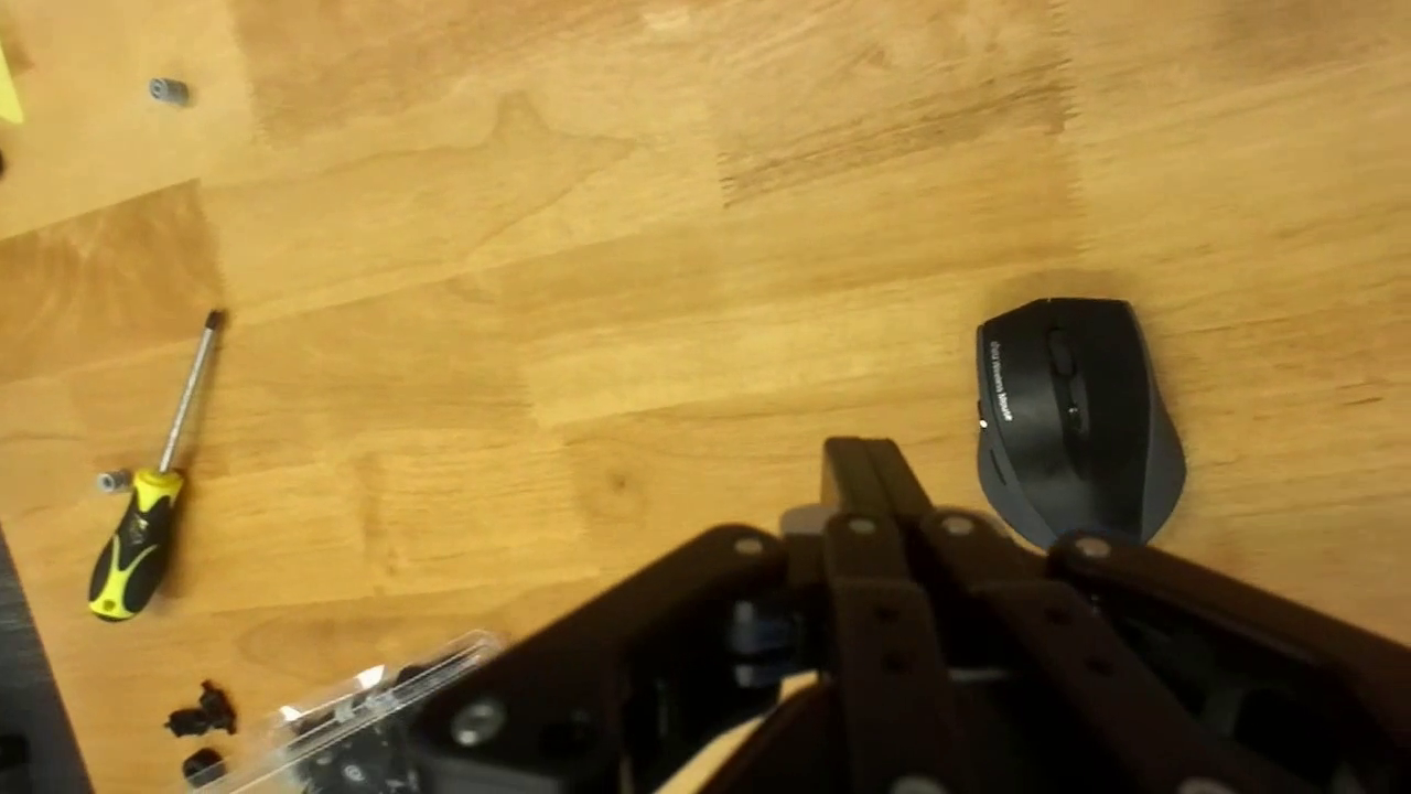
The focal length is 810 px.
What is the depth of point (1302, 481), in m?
0.30
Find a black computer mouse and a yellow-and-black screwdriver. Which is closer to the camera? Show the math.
Black computer mouse: at (1080, 444), depth ≈ 29.0 cm
Yellow-and-black screwdriver: at (135, 558), depth ≈ 44.9 cm
Compare the depths: 29.0 < 44.9
Answer: black computer mouse
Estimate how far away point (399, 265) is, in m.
0.39
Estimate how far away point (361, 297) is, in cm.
39.8
